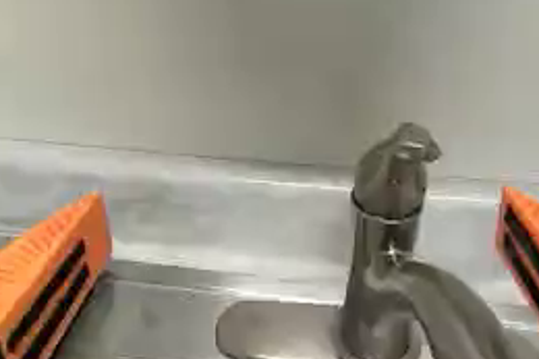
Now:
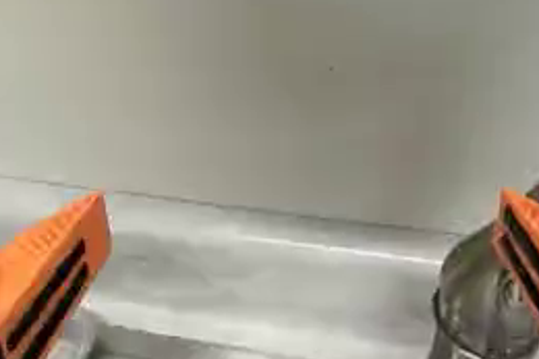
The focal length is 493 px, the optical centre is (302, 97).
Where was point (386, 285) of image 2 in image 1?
[334, 211]
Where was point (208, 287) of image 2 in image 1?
[195, 223]
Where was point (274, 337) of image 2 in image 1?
[248, 262]
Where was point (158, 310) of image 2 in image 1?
[155, 246]
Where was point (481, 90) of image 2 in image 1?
[392, 51]
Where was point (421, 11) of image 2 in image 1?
out of view
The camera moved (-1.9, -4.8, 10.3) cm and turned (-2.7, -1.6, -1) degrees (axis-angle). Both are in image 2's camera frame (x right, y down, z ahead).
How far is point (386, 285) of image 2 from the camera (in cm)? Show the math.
Same point in image 1: (334, 211)
Lens distortion: small
Without the rotation = (334, 211) rotated by (2.7, 1.6, 1) degrees = (346, 188)
Disparity in y = 188 − 285 = -97 px
Pixels from centre = 188 − 97 = 91 px
Depth = (focal length × move down − pixels from centre × move ahead) ÷ disparity = (493 × (-4.8) − 91 × 10.3) ÷ (-97) = (-2366.4 − 937.3) ÷ (-97) = -3303.7 ÷ (-97) = 34.1 cm
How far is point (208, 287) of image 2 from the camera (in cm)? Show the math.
Same point in image 1: (195, 223)
Lens distortion: small
Without the rotation = (195, 223) rotated by (2.7, 1.6, 1) degrees = (208, 196)
Disparity in y = 196 − 287 = -91 px
Pixels from centre = 196 − 97 = 99 px
Depth = (focal length × move down − pixels from centre × move ahead) ÷ disparity = (493 × (-4.8) − 99 × 10.3) ÷ (-91) = (-2366.4 − 1019.7) ÷ (-91) = -3386.1 ÷ (-91) = 37.2 cm
